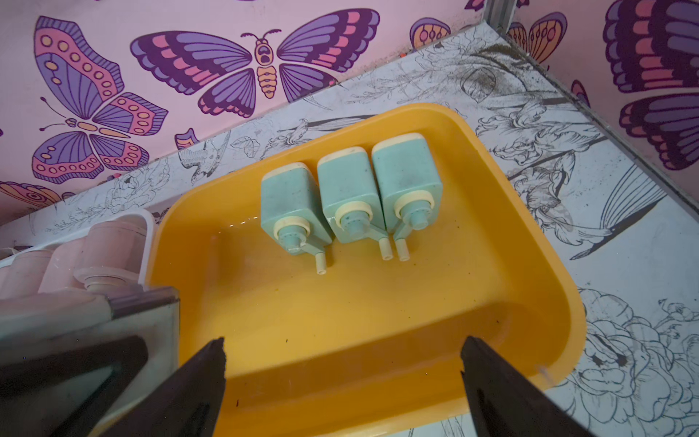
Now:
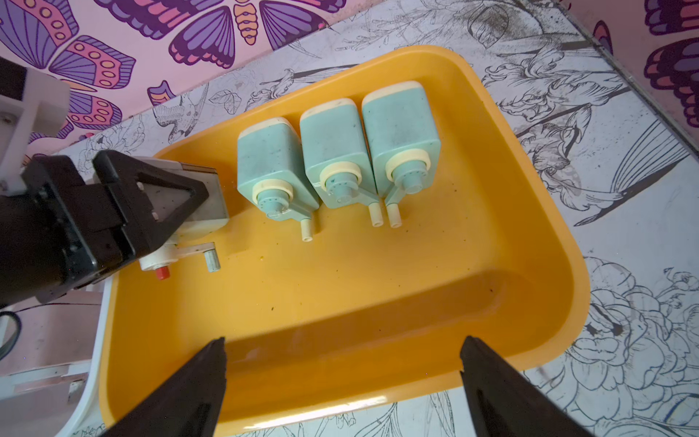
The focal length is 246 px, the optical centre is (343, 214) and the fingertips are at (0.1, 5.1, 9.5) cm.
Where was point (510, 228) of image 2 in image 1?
[510, 261]
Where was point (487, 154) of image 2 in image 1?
[484, 195]
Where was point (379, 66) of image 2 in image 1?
[385, 119]
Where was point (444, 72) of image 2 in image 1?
[442, 125]
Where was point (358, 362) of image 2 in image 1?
[369, 393]
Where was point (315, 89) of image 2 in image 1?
[330, 139]
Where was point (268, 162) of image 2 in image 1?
[289, 202]
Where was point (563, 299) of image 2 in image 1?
[562, 326]
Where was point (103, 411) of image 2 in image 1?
out of view
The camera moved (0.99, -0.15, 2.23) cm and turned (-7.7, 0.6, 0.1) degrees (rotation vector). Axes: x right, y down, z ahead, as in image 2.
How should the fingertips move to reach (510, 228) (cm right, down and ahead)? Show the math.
Match in image 1: (510, 261)
Lens distortion: small
Without the rotation = (510, 261) rotated by (7.7, -0.6, -0.1) degrees = (504, 227)
Disparity in x = 504 - 510 = -6 px, too small to triangulate
Depth by eye ≈ 19.8 cm
Right of the camera = (x - centre x) × depth / focal length = (510 - 343) × 19.8 / 246 = 13.4 cm
Down from the camera = (y - centre y) × depth / focal length = (228 - 214) × 19.8 / 246 = 1.1 cm
From the fingertips = (right, down, depth) - fingertips = (13.4, 1.1, 19.8) - (0.1, 5.1, 9.5) = (13.3, -4.0, 10.3) cm
If I closed now, would that point be between the fingertips? no
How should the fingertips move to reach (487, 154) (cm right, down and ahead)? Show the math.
Match in image 1: (484, 195)
Lens distortion: small
Without the rotation = (484, 195) rotated by (7.7, -0.6, -0.1) degrees = (483, 161)
Disparity in y = 161 - 154 = 7 px, too small to triangulate
Depth by eye ≈ 20.3 cm
Right of the camera ≈ 11.9 cm
Down from the camera ≈ -4.6 cm
From the fingertips = (right, down, depth) - fingertips = (11.9, -4.6, 20.3) - (0.1, 5.1, 9.5) = (11.8, -9.7, 10.8) cm
If I closed now, would that point be between the fingertips? no
